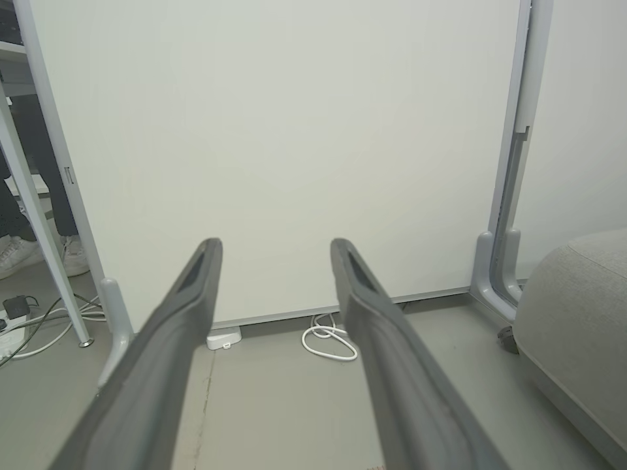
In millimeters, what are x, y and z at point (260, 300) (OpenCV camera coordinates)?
(-136, 170, 824)

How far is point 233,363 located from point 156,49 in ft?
2.36

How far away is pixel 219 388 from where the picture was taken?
72.8 centimetres

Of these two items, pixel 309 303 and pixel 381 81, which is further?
pixel 309 303

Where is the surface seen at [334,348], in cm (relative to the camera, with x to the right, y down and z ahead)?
(5.5, 29.3, 83.6)

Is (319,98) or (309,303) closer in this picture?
(319,98)

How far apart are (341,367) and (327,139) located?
1.749ft

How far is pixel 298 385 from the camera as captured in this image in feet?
2.40

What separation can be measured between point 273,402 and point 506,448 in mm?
442

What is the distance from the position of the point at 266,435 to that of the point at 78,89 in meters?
0.77

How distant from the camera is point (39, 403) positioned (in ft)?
2.24

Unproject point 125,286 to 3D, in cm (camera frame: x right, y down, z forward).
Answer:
(-45.2, 12.7, 73.7)

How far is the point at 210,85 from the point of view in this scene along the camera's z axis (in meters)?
0.61

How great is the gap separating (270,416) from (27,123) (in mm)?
1394

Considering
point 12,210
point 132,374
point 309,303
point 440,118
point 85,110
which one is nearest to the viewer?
point 132,374

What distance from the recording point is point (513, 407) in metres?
0.67

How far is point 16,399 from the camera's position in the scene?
0.69m

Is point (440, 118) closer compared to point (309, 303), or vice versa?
point (440, 118)

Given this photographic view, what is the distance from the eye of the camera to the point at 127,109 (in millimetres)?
593

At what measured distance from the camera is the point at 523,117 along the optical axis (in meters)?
0.77

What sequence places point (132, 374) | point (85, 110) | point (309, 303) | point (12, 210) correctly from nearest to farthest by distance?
point (132, 374) → point (85, 110) → point (309, 303) → point (12, 210)

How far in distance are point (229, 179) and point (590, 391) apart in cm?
73.0

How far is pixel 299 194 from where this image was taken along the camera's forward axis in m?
0.73
